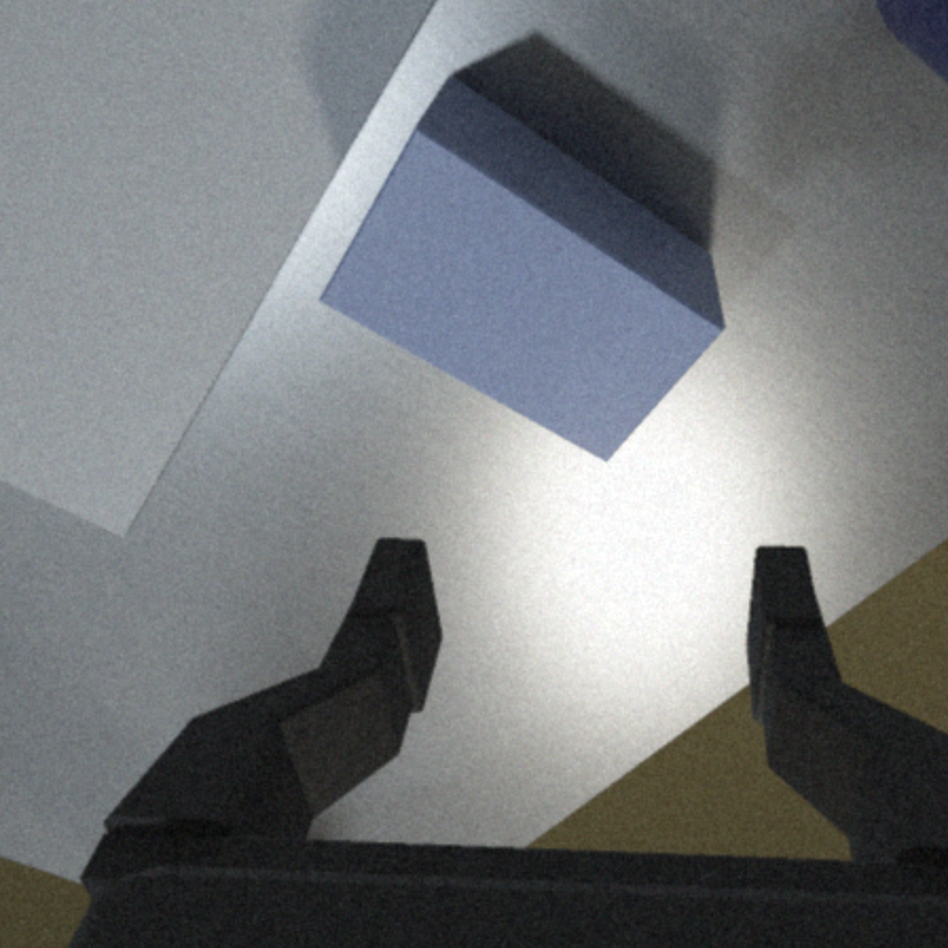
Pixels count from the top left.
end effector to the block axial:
89 millimetres.
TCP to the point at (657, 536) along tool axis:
135 millimetres.
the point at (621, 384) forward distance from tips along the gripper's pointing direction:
90 millimetres.
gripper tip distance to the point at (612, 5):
147 millimetres.
